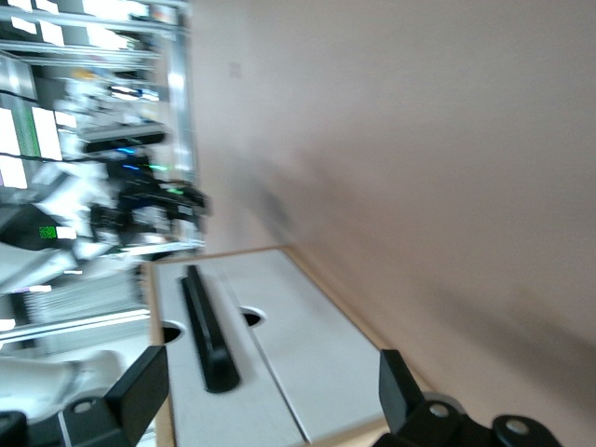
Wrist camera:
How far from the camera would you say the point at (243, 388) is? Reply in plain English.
Looks like 27.3 cm.

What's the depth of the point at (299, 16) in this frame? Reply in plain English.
About 44.3 cm from the camera.

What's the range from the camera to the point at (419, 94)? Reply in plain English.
Roughly 26.5 cm from the viewpoint.

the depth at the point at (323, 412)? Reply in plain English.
It's 25.2 cm away.

